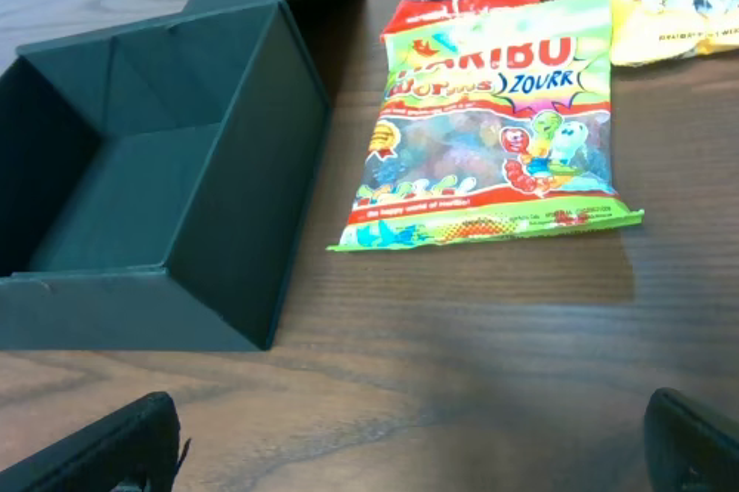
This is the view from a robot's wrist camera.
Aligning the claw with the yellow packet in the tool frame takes 0.15 m to the right and 0.08 m up.
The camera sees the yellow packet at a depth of 0.26 m.
